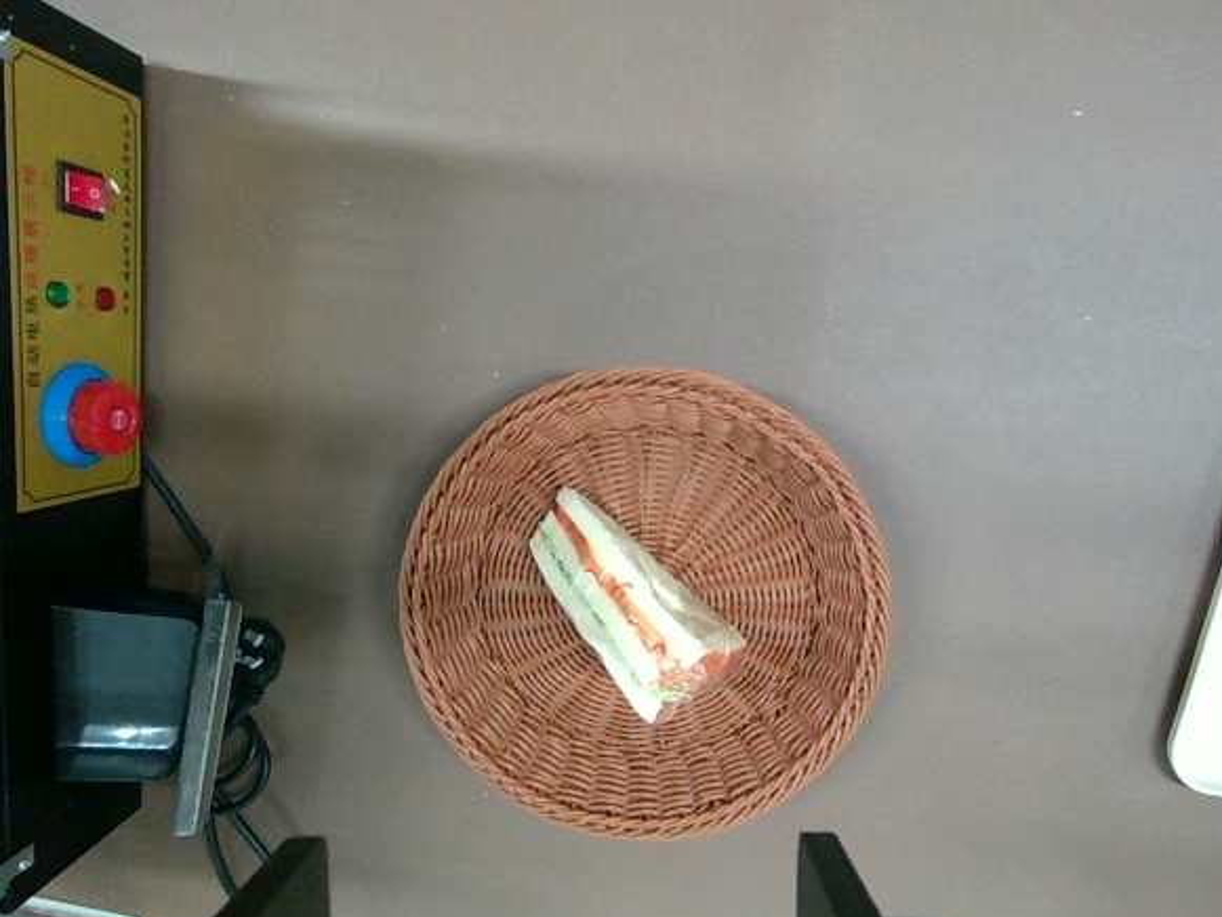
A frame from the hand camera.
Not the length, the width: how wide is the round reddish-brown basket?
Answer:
29.2 centimeters
